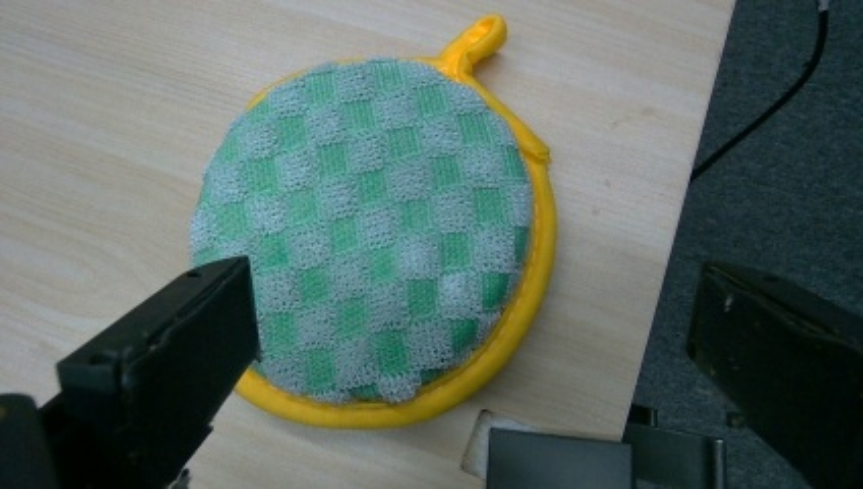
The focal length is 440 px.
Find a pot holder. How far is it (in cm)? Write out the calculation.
Position in the image: (371, 245)
Edges: (322, 65), (438, 413)
Size in pixels = sqrt((438 - 322)^2 + (413 - 65)^2) = 367 px
Real size ≈ 11.5 cm
Depth = focal length * real size / size in pixels = 440 * 11.5 / 367 = 13.8 cm
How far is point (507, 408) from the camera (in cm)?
14.3
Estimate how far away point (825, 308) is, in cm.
6.4
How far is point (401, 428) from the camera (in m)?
0.144
